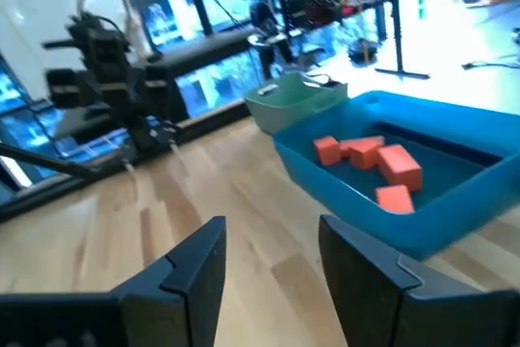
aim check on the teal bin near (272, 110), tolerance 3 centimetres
no
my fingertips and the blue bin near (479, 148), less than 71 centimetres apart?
yes
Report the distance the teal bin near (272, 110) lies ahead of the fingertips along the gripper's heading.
Roughly 43.2 centimetres.
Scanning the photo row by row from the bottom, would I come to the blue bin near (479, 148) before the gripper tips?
No.
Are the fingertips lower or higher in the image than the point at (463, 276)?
Higher.
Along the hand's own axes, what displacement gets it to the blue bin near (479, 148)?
25.7 centimetres right, 4.2 centimetres down, 25.0 centimetres forward.
